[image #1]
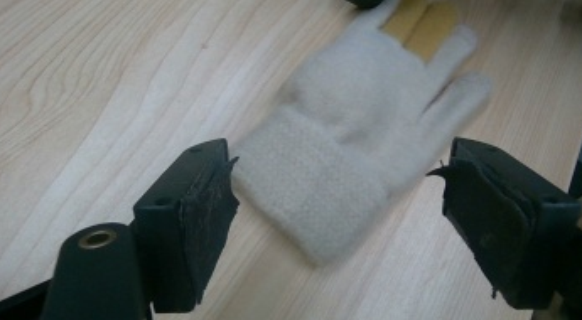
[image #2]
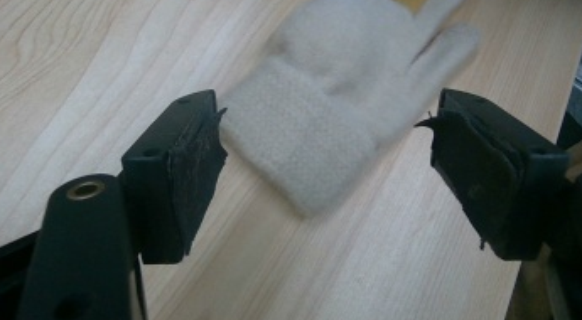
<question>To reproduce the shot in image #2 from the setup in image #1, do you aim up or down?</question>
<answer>down</answer>
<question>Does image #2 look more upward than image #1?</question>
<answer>no</answer>
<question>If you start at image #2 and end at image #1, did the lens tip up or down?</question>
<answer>up</answer>
